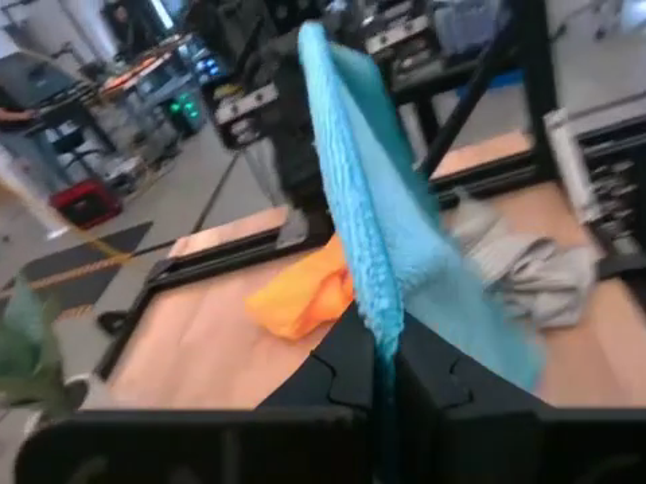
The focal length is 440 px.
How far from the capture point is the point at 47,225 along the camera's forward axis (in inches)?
160.70

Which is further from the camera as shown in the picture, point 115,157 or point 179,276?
point 115,157

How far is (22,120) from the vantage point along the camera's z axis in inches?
152.11

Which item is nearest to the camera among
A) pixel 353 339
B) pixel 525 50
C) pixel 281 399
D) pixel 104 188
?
pixel 281 399

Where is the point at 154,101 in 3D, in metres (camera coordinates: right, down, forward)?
(-1.730, -1.443, 4.512)

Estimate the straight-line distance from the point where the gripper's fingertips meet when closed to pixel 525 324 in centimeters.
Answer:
40.5

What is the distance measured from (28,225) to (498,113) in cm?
433.9

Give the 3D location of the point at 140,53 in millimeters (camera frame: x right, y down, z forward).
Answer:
(-1840, -1911, 4443)

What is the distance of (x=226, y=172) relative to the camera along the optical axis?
3.720 metres

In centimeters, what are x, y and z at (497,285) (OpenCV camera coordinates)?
(19.3, 4.9, 47.6)

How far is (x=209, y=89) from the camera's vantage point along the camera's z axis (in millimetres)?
337

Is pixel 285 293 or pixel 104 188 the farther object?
pixel 104 188

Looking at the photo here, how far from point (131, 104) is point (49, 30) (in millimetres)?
922

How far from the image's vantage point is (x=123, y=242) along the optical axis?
11.207 ft

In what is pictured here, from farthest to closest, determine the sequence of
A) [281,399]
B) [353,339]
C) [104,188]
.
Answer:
[104,188] → [353,339] → [281,399]

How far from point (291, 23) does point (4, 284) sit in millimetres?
4036

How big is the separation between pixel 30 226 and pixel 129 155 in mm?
1174

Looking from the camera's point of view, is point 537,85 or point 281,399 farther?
point 537,85

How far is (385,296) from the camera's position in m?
0.093

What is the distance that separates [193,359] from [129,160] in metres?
4.227

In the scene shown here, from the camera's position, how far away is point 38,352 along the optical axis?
0.507 m

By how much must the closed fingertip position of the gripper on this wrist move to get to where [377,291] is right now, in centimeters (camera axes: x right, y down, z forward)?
(-0.1, -1.0, -1.6)

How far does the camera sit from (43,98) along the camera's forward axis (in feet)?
12.968

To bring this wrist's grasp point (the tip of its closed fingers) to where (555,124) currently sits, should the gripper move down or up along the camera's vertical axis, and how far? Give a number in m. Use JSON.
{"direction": "up", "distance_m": 0.171}

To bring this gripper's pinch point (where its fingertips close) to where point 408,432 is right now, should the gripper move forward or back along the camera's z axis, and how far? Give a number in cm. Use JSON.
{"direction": "back", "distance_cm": 3.5}

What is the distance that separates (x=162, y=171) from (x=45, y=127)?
1.052 m

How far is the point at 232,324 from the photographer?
0.669m
